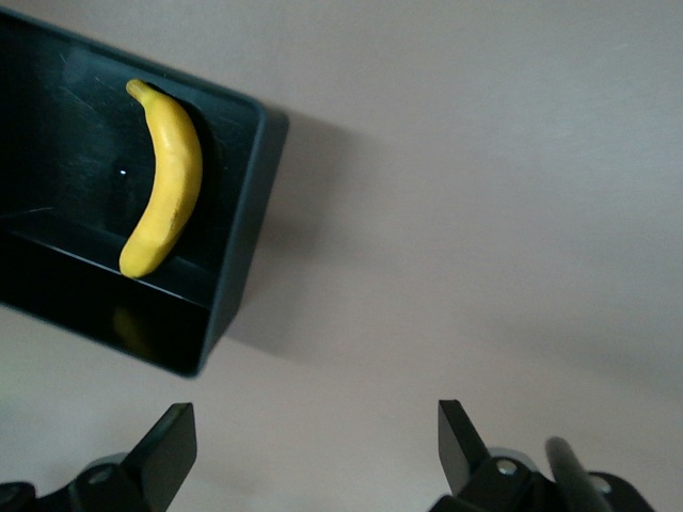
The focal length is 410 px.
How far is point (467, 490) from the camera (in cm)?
9.6
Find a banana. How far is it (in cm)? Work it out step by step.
Location: (176, 186)
Opposite edges: (159, 263), (165, 95)
Apparent size = sqrt((165 - 159)^2 + (263 - 95)^2) = 168 px
True size: about 15.8 cm
Distance from the camera = focal length * true size / apparent size = 410 * 15.8 / 168 = 38.6 cm
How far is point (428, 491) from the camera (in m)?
0.482
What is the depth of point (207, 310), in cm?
43.9
